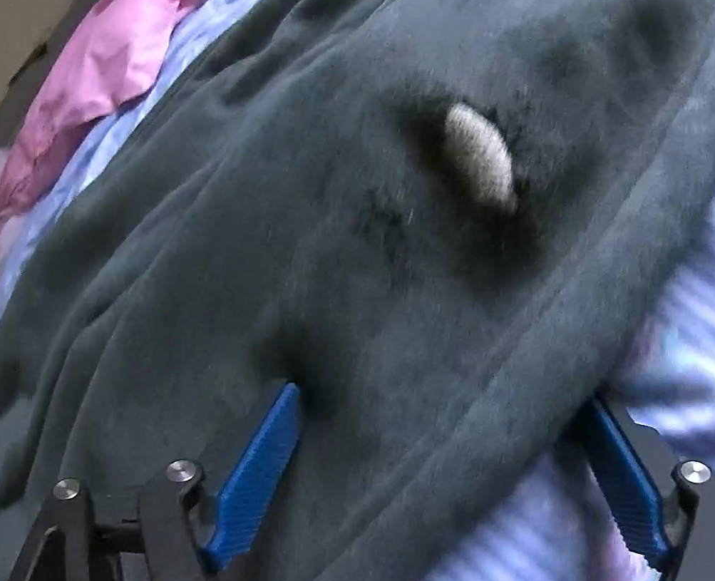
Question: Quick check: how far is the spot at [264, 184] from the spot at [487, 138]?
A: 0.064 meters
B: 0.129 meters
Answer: A

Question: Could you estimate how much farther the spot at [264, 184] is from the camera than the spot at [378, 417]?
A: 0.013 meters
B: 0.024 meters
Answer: B

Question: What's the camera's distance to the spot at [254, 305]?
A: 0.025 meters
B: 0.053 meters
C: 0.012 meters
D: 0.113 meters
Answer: D

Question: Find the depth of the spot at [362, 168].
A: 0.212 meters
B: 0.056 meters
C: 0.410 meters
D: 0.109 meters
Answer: D

